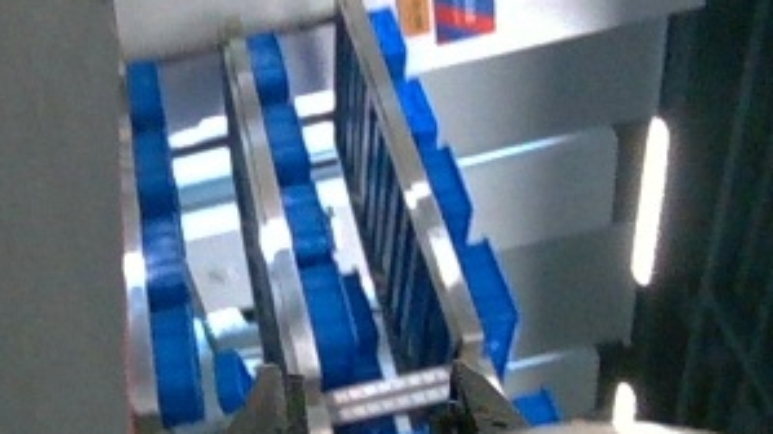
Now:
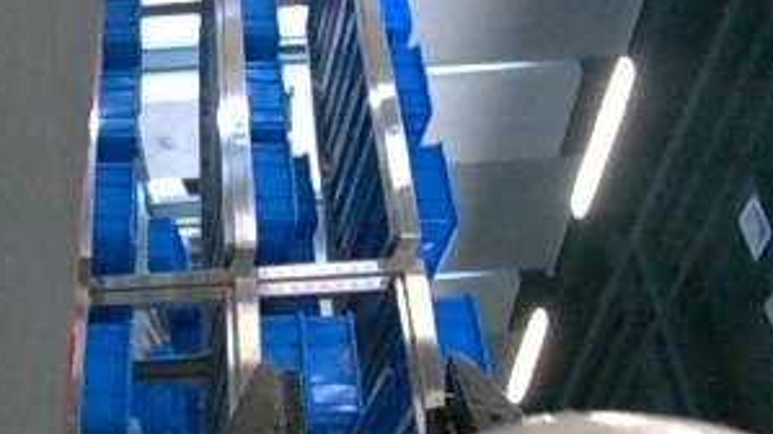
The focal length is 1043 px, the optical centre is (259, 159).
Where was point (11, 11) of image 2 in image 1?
[29, 234]
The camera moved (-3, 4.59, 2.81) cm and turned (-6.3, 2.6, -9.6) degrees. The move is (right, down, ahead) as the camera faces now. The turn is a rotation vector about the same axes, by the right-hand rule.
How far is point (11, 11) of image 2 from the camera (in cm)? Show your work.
Same point in image 1: (29, 234)
Lens distortion: small
Corrected for the turn = (29, 234) rotated by (6.3, -2.6, 9.6) degrees = (-21, 76)
Parallax in y = 76 - 11 = 65 px
Pixels from centre = 76 - 159 = -83 px
Depth = (focal length * move down - pixels from centre * move ahead) / parallax = (1043 * 4.59 - (-83) * 2.81) / 65 = (4787.37 - (-233.23)) / 65 = 5020.6 / 65 = 77.2 cm
